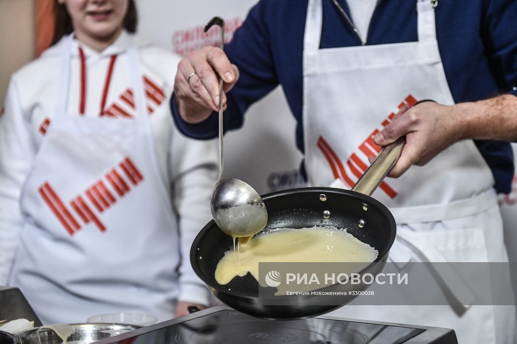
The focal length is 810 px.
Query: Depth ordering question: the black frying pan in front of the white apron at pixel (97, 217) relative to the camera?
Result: yep
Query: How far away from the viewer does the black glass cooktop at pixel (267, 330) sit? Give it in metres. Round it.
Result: 1.1
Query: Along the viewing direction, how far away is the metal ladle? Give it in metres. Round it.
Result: 1.2
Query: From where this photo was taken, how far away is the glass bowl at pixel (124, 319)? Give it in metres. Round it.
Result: 1.3
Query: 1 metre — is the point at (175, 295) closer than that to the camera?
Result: nope
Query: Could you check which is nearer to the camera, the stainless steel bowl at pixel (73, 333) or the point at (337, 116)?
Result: stainless steel bowl at pixel (73, 333)
